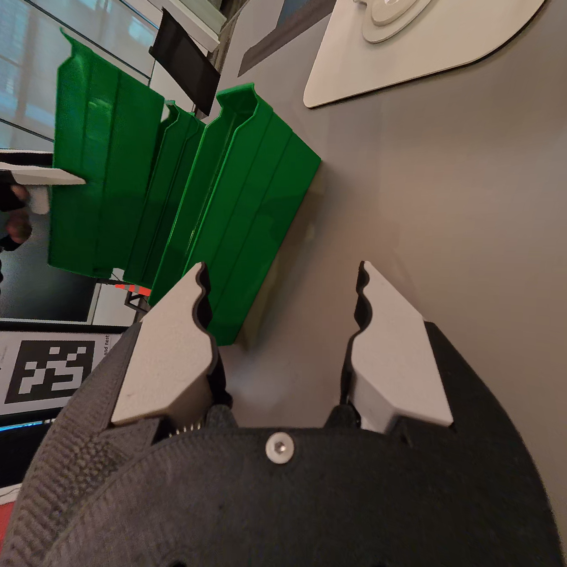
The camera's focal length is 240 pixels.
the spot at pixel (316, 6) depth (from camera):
32.9 cm
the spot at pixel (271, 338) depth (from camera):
27.8 cm
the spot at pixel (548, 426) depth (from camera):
11.1 cm
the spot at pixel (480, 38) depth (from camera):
16.0 cm
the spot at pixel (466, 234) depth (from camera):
15.0 cm
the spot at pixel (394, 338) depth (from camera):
8.1 cm
